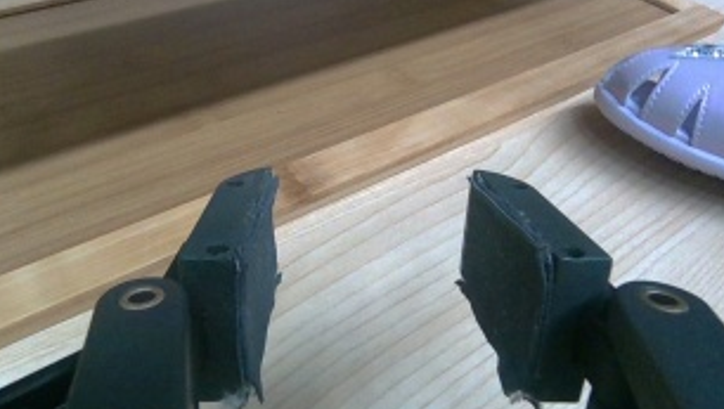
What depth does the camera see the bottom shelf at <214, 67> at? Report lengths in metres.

0.260

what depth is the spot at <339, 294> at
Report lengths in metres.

0.181

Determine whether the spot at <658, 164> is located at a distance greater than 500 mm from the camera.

No.

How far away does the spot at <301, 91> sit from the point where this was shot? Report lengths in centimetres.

25.3

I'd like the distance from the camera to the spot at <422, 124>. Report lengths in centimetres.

23.5

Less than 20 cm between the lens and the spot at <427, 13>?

No.

